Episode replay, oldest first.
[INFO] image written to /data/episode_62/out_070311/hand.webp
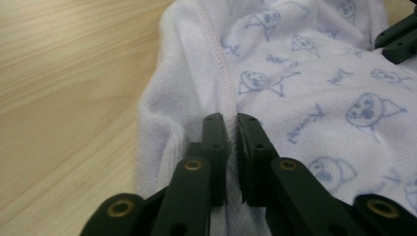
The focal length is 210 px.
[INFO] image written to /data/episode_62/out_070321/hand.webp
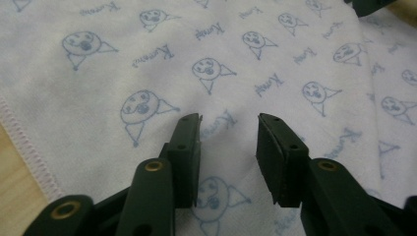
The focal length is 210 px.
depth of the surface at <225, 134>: 0.118 meters
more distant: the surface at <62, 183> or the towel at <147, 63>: the towel at <147, 63>
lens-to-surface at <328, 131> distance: 0.142 meters
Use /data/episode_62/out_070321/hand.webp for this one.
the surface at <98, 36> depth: 0.135 meters
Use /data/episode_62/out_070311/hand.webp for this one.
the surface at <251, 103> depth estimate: 0.124 meters
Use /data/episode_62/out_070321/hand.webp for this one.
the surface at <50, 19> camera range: 0.136 meters
